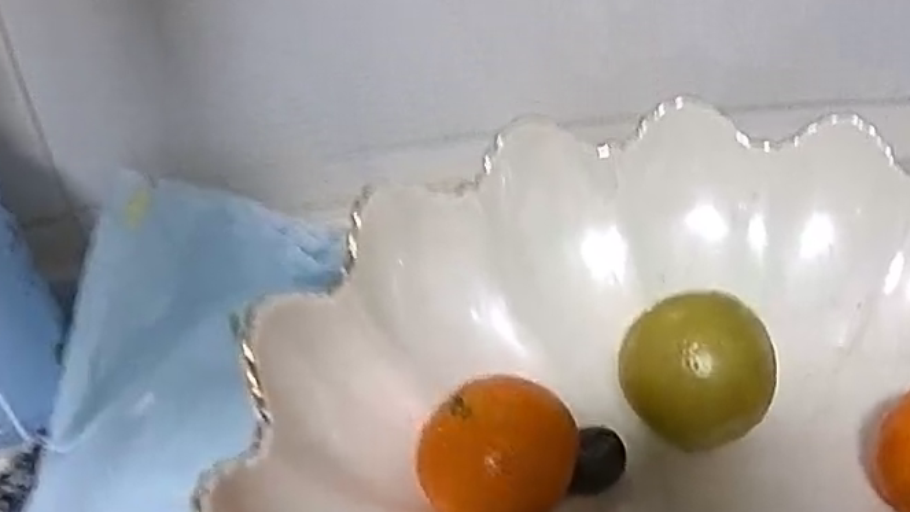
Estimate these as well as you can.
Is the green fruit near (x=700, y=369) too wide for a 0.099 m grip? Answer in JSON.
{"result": false}
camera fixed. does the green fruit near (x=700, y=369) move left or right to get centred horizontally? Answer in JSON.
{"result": "left"}
